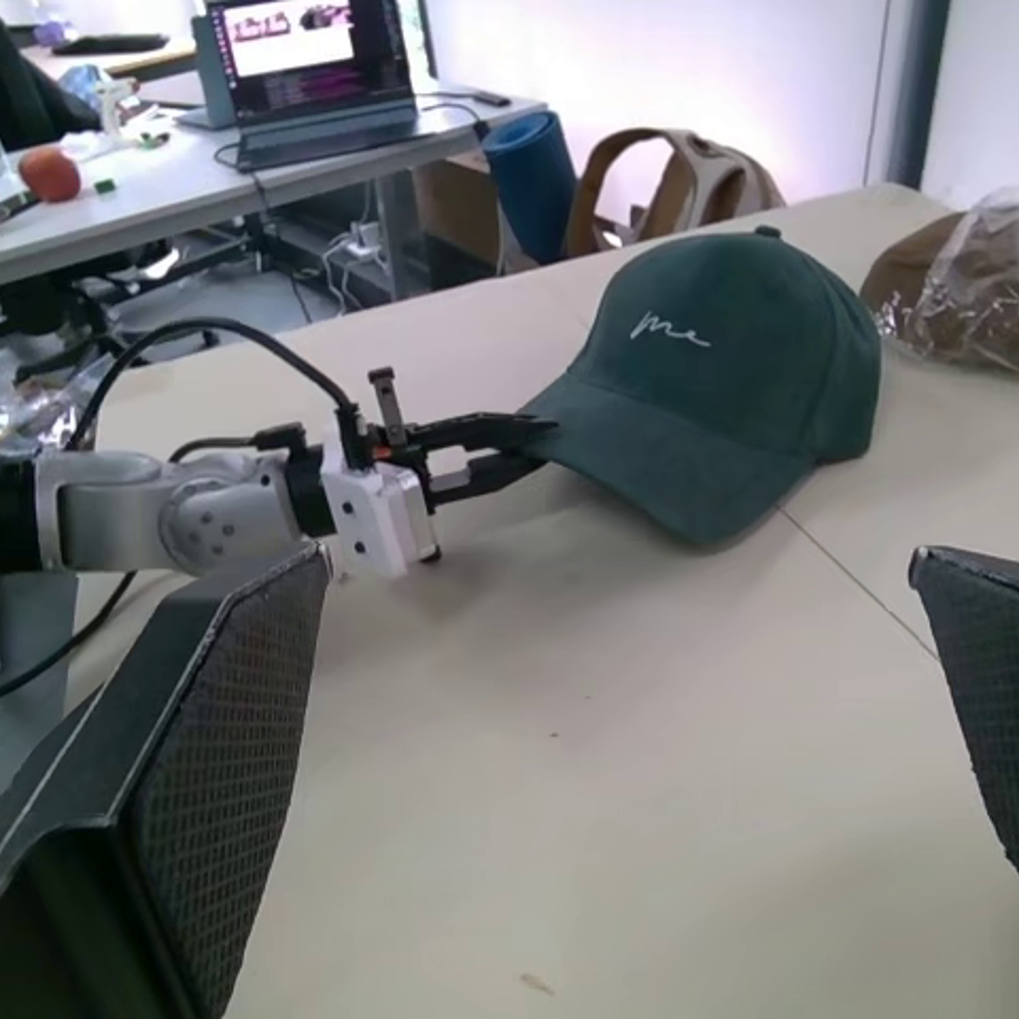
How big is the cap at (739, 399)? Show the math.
Physical span ≈ 16.8 cm
Opposite edges: (601, 307), (830, 461)
Span in pixels = sqrt((830 - 601)^2 + (461 - 307)^2) = 276 px
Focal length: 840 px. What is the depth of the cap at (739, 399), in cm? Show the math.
Distance = focal length * physical span / span in pixels = 840 * 16.8 / 276 = 51.1 cm
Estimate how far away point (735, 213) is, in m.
1.266
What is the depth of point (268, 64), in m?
1.505
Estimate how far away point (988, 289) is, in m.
0.561
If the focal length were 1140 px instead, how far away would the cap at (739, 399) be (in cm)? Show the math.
Distance = focal length * physical span / span in pixels = 1140 * 16.8 / 276 = 69.4 cm
